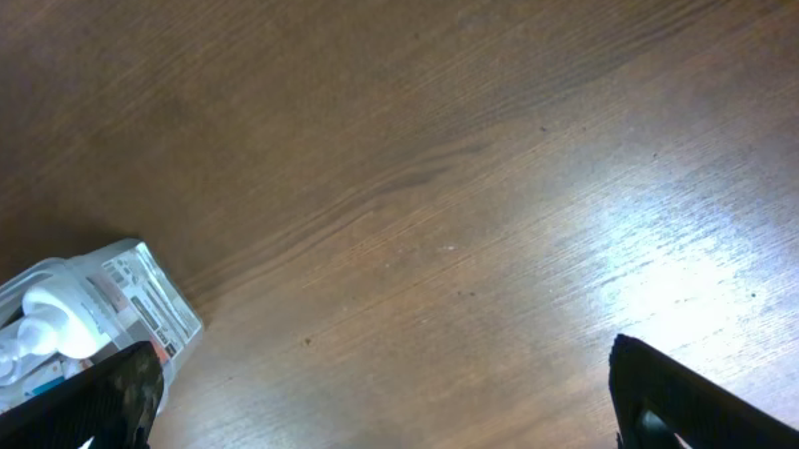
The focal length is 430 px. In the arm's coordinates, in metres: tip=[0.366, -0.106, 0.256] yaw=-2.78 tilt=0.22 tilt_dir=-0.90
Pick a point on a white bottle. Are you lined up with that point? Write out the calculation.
White bottle: at (57, 328)
Going straight down, the gripper lands at: (393, 181)
Error right in the image ~ -0.218 m
Error up in the image ~ -0.085 m
Image right, in the arm's axes = (cos(yaw), sin(yaw)) = (cos(-2.78), sin(-2.78)) = (-0.935, -0.354)
Image up, in the arm's axes = (-sin(yaw), cos(yaw)) = (0.354, -0.935)
Move = error right * image right + error up * image up = -0.218 * (-0.935, -0.354) + (-0.085) * (0.354, -0.935) = (0.174, 0.157) m
Target = tip + move = (0.366, -0.106) + (0.174, 0.157) = (0.540, 0.051) m
Length of the move = sqrt(0.174**2 + 0.157**2) = 0.234 m
Lined up (within 0.02 m)? 0.234 >= 0.02, so no
